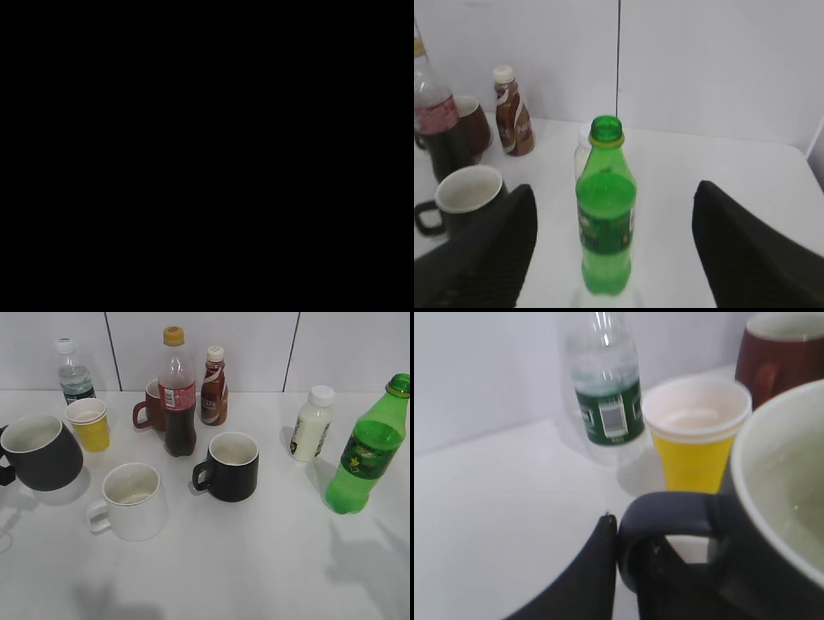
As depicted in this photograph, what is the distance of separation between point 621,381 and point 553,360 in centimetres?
13.9

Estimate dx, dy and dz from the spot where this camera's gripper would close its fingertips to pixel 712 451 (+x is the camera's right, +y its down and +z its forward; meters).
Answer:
(0.056, -0.038, 0.078)

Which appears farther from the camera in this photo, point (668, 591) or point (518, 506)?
point (518, 506)

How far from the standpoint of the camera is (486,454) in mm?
351

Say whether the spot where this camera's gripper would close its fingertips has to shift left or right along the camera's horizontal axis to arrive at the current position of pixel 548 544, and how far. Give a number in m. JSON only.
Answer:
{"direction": "left", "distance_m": 0.057}

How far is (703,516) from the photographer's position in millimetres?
86

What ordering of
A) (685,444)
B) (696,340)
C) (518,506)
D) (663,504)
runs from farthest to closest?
1. (696,340)
2. (518,506)
3. (685,444)
4. (663,504)

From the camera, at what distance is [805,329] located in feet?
1.00

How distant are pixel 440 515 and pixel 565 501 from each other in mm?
114

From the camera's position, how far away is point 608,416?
265 mm

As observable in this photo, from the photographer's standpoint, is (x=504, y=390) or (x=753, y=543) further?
(x=504, y=390)

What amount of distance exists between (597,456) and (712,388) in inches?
4.99

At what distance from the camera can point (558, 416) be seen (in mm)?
394

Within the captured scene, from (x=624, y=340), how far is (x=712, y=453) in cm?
11.7

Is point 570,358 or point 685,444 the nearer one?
point 685,444

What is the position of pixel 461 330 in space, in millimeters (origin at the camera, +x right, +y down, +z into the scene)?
(-157, -124, 315)

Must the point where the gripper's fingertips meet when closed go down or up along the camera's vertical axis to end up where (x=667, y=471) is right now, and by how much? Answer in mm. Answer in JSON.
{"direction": "up", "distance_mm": 23}

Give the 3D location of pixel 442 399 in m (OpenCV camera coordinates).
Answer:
(-0.191, -0.061, 0.346)

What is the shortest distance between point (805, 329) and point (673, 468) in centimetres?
20.9

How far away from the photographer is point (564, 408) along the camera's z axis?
15.51 inches

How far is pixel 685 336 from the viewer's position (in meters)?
0.40

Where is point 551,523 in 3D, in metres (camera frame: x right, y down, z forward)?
(-0.055, 0.056, 0.257)

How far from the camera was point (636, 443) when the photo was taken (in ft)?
0.96

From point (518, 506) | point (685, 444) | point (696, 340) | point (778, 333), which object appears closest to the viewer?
point (685, 444)

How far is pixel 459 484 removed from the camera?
0.32m

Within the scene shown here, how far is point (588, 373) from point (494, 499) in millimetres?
144

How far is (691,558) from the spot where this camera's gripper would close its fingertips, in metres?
0.11
